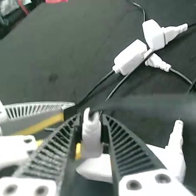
Calculate the distance from the white plug @ (x=91, y=132) to the spot at pixel (x=23, y=41). Report lengths in cm. Reply in plain English.
=> Going straight from the white plug @ (x=91, y=132) to the spot at pixel (x=23, y=41) covers 47.1cm.
The white plug @ (x=91, y=132) or the spot at pixel (x=23, y=63), which one's closer? Reply in plain English.
=> Out of the spot at pixel (x=23, y=63) and the white plug @ (x=91, y=132), closest to the camera is the white plug @ (x=91, y=132).
The spot at pixel (x=69, y=96) — depth? Report lengths in cm. Reply in plain English.
=> The distance from the camera to the spot at pixel (x=69, y=96) is 30.0cm.
In this image, is the spot at pixel (x=21, y=88) over 60cm away from the camera? True or false?
=> False
What depth does the camera see the spot at pixel (x=23, y=41) at? Report lengths in cm. Reply in plain English.
=> The distance from the camera to the spot at pixel (x=23, y=41) comes out to 50.7cm.
From where this photo was taken, how far away is the spot at pixel (x=186, y=125)? Report lengths in cm. Reply in plain English.
=> The estimated depth of the spot at pixel (x=186, y=125) from the camera is 19.7cm.
Depth of the spot at pixel (x=126, y=179) from the viewer? Report lengths in cm. Reply in plain English.
=> By my estimate, the spot at pixel (x=126, y=179) is 7.6cm from the camera.
